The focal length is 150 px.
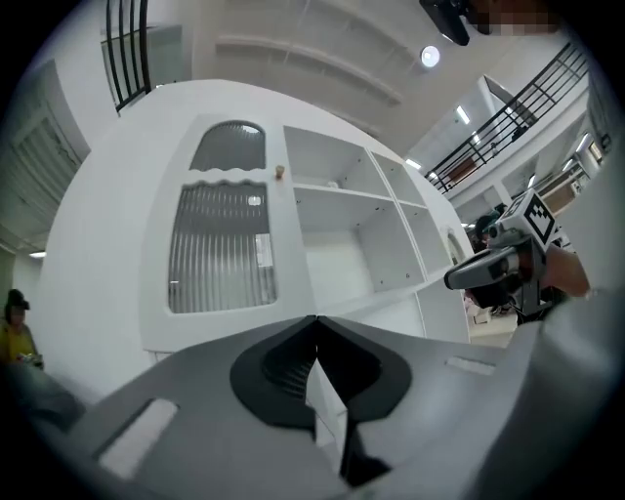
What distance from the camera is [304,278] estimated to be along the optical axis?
0.248 meters

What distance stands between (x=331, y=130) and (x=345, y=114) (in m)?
3.231

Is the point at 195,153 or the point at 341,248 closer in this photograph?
the point at 195,153

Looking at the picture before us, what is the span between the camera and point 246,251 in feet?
0.779

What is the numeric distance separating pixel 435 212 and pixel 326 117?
1.458m

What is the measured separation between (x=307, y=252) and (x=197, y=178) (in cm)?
41.2

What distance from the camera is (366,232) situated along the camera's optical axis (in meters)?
0.630

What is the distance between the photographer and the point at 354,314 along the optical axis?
0.896 feet

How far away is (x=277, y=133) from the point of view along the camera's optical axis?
36.5 centimetres

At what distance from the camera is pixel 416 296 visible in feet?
2.310

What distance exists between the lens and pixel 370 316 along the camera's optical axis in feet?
1.850

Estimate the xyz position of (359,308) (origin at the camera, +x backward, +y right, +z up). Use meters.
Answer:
(-0.292, 0.097, -0.128)

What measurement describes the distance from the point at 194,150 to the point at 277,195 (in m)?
0.251

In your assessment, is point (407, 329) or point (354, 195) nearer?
point (354, 195)

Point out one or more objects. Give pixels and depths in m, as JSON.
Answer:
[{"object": "small knob", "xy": [280, 173], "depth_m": 0.291}, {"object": "cabinet door", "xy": [223, 245], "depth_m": 0.227}]

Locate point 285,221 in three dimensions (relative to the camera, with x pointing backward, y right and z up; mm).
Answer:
(-274, -54, 51)

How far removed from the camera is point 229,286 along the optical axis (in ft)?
0.689

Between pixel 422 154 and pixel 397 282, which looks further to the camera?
pixel 422 154
